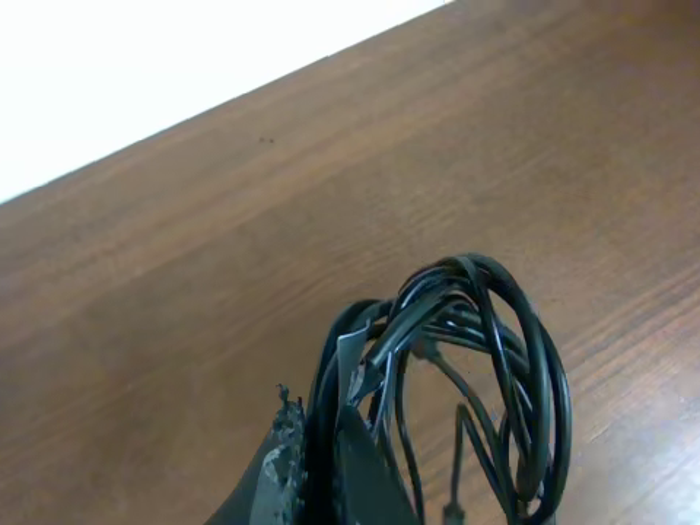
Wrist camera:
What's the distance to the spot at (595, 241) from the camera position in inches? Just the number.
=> 16.3
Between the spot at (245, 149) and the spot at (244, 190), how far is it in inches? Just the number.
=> 2.0
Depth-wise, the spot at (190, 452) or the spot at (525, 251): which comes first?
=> spot at (190, 452)
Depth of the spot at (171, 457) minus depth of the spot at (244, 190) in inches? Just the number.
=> -4.5
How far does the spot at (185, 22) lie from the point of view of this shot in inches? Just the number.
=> 16.0
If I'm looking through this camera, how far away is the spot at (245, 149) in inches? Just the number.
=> 18.2
